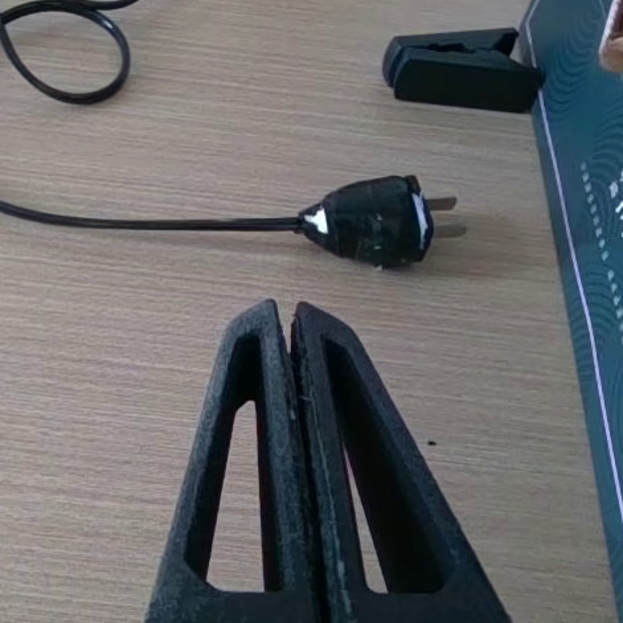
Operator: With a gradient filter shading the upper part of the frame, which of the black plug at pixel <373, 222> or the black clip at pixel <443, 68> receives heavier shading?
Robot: The black clip
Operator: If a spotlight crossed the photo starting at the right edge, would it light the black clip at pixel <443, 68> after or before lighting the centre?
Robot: Before
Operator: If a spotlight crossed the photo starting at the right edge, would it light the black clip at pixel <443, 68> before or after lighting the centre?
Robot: Before
